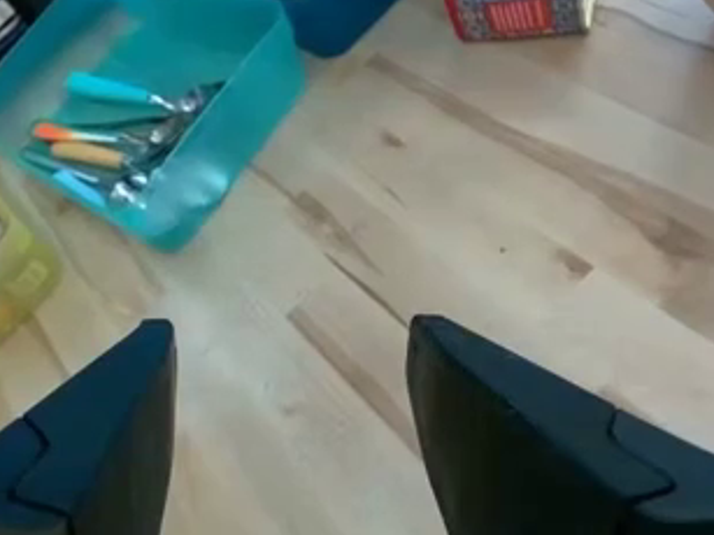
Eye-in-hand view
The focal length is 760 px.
From where the camera sits, does the point at (570, 68) lie nearer than the point at (294, 445)?

no

From where the camera sits, does the point at (436, 377) lie nearer than the point at (191, 136)?

yes

Find the depth of the point at (277, 443).

Approximately 416 millimeters.

Tell me how far into the scene the point at (357, 303) sits, measured from the camera.

444 millimeters from the camera.

Compute the depth of the point at (584, 112) in camera coordinates.

The point at (584, 112) sits about 456 millimeters away.

I'm wondering how far the point at (277, 443) is from the point at (436, 377).

Looks like 332 millimeters.

